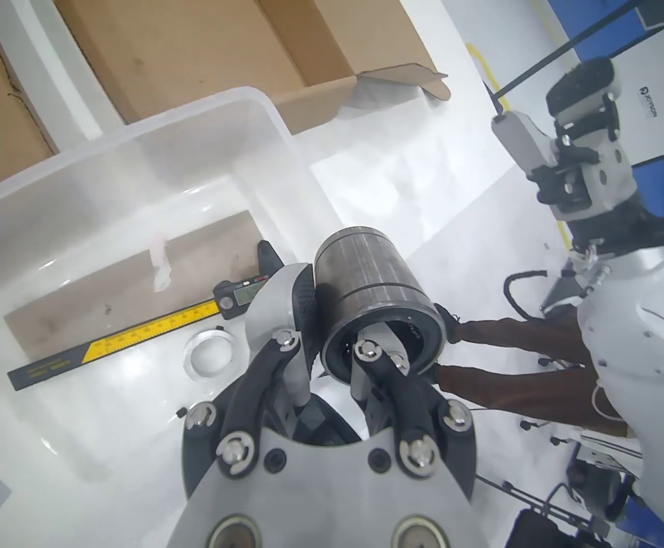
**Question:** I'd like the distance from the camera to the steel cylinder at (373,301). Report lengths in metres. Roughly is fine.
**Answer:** It's 0.10 metres away.

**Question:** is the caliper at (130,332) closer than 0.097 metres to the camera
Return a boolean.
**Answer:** False

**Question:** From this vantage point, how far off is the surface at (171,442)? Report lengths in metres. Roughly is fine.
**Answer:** It's 0.21 metres away.

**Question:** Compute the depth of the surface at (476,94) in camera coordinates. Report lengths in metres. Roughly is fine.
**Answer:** Estimated at 0.45 metres.

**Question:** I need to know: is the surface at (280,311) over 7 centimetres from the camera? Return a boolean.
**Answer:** True

